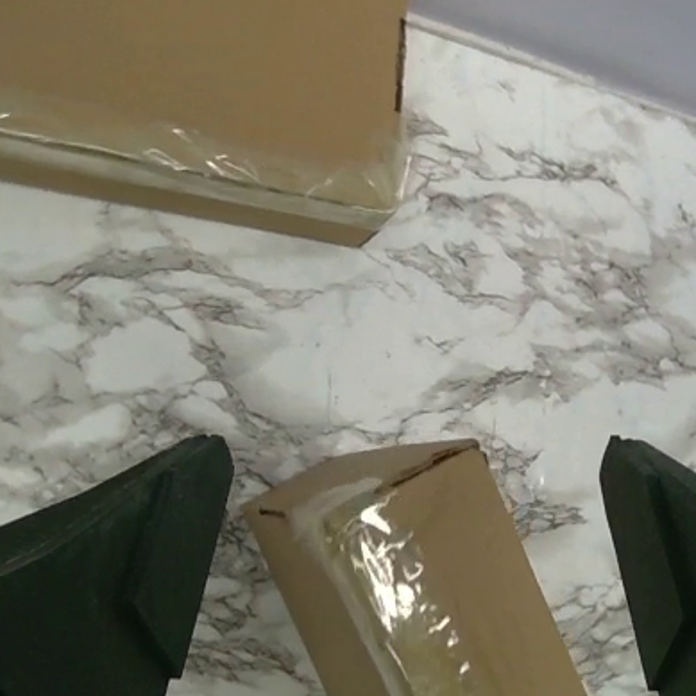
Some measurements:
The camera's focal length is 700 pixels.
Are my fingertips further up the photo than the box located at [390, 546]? yes
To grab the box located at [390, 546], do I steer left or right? left
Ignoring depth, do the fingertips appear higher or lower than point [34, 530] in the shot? higher
